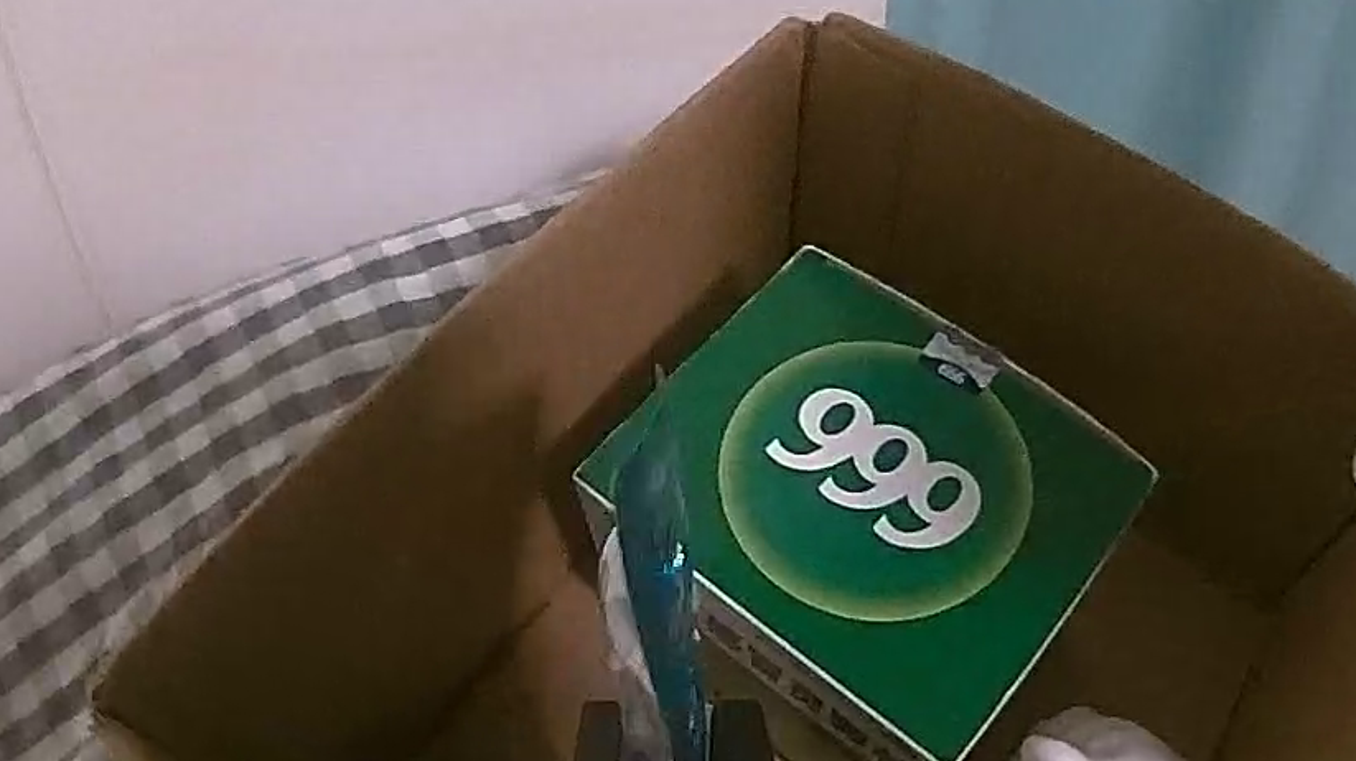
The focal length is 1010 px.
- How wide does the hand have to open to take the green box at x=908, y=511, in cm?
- about 8.6 cm
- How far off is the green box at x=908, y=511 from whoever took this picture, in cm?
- about 17.8 cm
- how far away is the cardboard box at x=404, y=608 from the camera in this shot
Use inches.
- about 7.6 in
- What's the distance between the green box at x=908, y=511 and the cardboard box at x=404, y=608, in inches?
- about 3.8 in
